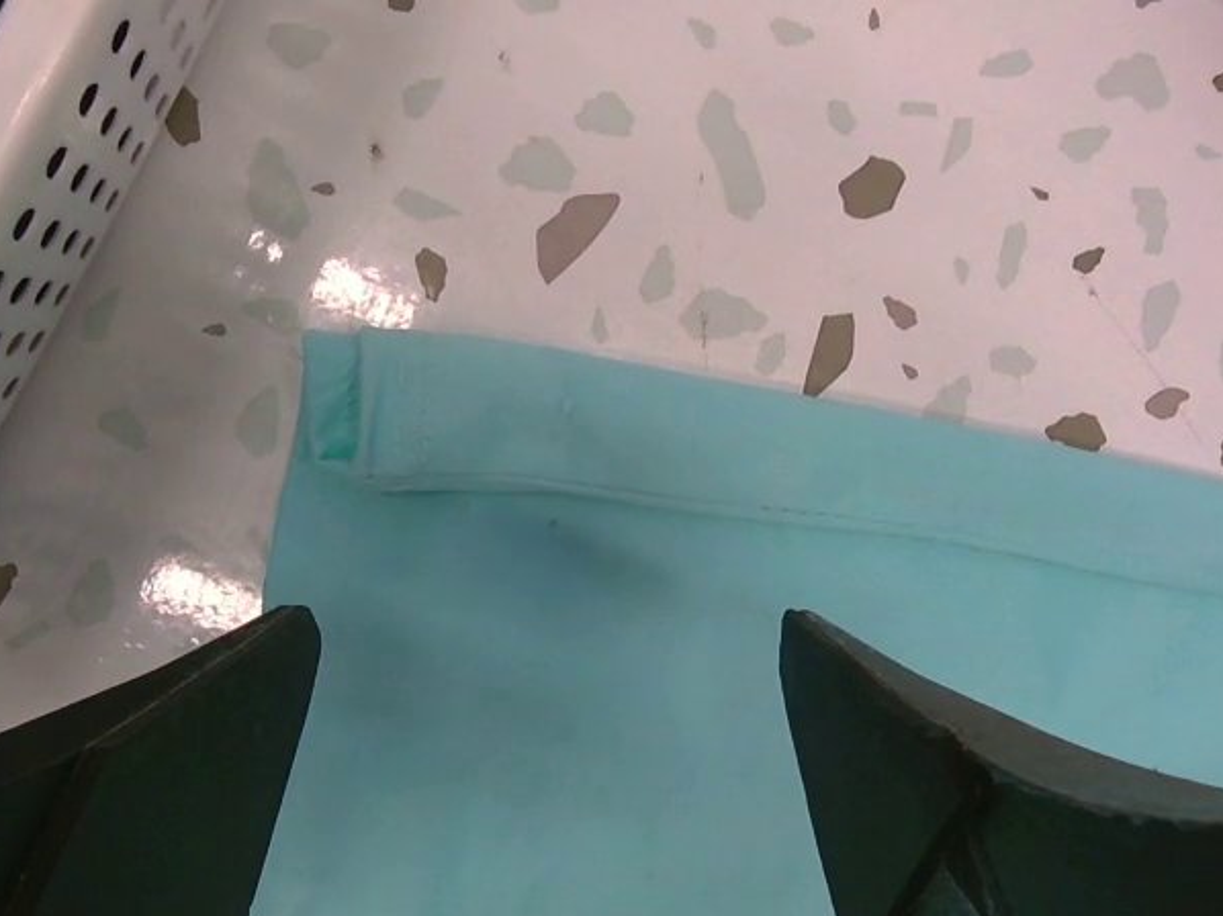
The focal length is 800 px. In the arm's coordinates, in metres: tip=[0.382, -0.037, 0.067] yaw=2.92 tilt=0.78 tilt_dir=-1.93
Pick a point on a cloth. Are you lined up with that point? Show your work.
Cloth: pixel (547, 551)
Spot straight below the gripper: (525, 578)
Gap right in the picture ≈ 0.005 m
Gap up in the picture ≈ 0.006 m
Picture right, in the arm's axes = (cos(yaw), sin(yaw)) = (cos(2.92), sin(2.92)) = (-0.976, 0.220)
Picture up, in the arm's axes = (-sin(yaw), cos(yaw)) = (-0.220, -0.976)
Move = gap right × picture right + gap up × picture up = 0.005 × (-0.976, 0.220) + 0.006 × (-0.220, -0.976) = (-0.006, -0.005) m
Goal = tip + move = (0.382, -0.037) + (-0.006, -0.005) = (0.376, -0.042) m
Distance to move = √((-0.006)² + (-0.005)²) = 0.008 m
Lined up (within 0.02 m)? 0.008 < 0.02, so yes
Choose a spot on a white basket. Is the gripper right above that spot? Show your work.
White basket: pixel (41, 142)
Spot straight below the gripper: (525, 578)
Gap right in the picture ≈ -0.070 m
Gap up in the picture ≈ 0.072 m
Picture right, in the arm's axes = (cos(yaw), sin(yaw)) = (cos(2.92), sin(2.92)) = (-0.976, 0.220)
Picture up, in the arm's axes = (-sin(yaw), cos(yaw)) = (-0.220, -0.976)
Move = gap right × picture right + gap up × picture up = -0.070 × (-0.976, 0.220) + 0.072 × (-0.220, -0.976) = (0.052, -0.086) m
Goal = tip + move = (0.382, -0.037) + (0.052, -0.086) = (0.434, -0.123) m
Distance to move = √(0.052² + (-0.086)²) = 0.100 m
Lined up (within 0.02 m)? 0.100 ≥ 0.02, so no
